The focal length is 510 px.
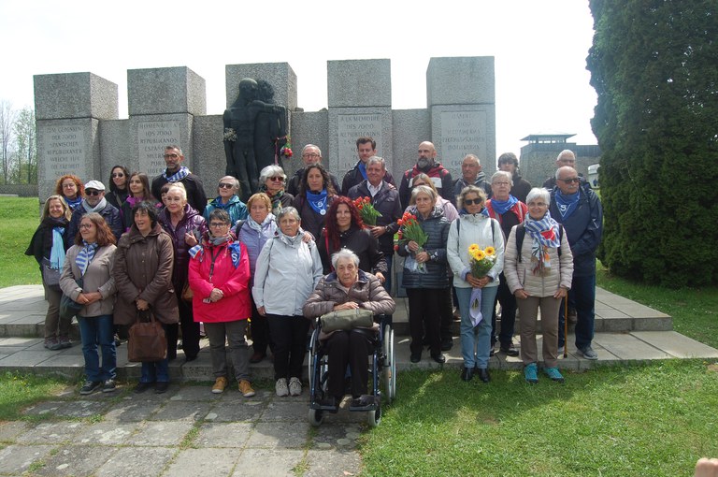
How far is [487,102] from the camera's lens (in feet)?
24.0

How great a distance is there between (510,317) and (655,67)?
572 cm

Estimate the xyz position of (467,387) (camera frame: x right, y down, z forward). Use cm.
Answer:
(91, 125, 430)

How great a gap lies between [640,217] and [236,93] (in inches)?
267

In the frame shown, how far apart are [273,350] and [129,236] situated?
5.23ft

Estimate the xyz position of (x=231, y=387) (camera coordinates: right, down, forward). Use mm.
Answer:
(-1140, 1332, 4582)

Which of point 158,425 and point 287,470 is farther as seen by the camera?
point 158,425

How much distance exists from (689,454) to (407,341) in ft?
8.88

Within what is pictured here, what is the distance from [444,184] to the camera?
5582mm

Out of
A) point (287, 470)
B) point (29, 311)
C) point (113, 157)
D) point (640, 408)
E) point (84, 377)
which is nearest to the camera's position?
point (287, 470)

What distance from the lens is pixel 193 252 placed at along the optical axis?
4395 millimetres

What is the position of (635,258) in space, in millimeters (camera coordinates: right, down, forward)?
(4603, 335, 8547)

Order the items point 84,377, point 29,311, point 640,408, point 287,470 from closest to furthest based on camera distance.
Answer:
point 287,470, point 640,408, point 84,377, point 29,311

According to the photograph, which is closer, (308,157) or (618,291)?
(308,157)

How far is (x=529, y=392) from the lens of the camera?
4.18m

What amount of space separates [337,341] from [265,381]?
1.30 metres

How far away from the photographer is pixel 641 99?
8289 millimetres

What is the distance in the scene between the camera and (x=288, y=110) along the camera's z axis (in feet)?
24.8

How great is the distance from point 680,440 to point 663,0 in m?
7.47

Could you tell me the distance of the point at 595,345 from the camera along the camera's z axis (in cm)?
520

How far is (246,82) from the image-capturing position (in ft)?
22.7

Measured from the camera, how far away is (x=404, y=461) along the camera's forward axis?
3176 millimetres

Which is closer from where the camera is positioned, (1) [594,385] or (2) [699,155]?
(1) [594,385]
